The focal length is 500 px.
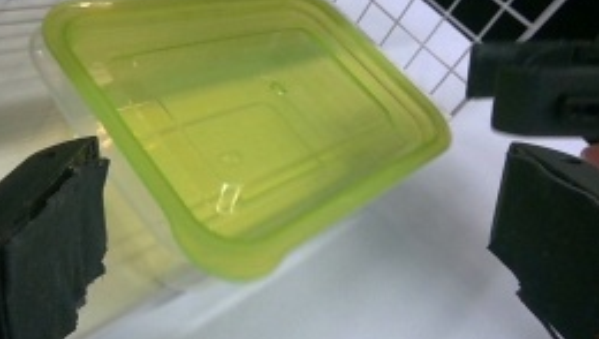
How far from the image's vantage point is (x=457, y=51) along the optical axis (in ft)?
1.535

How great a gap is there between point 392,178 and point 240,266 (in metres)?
0.076

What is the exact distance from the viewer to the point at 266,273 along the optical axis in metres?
0.139

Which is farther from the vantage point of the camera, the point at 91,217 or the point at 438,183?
the point at 438,183

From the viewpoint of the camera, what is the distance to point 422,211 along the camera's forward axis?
0.291 m

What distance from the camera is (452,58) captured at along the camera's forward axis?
451 mm

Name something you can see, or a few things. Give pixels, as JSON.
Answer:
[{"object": "container", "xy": [249, 118]}]

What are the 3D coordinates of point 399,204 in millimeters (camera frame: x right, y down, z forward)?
(55, 19, 285)

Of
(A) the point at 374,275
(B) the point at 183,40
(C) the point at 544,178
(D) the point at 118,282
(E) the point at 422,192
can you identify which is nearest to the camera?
(C) the point at 544,178

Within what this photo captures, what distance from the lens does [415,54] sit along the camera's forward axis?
0.415 metres

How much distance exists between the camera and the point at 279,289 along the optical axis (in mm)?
210

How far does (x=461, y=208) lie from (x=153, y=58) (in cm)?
20.9

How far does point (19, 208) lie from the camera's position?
0.069 m

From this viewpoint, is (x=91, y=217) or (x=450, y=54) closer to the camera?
(x=91, y=217)

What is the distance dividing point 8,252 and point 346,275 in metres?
0.185

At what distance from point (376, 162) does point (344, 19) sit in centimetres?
8.2

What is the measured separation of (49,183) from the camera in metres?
0.077

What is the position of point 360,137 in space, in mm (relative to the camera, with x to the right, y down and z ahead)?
(25, -14, 214)
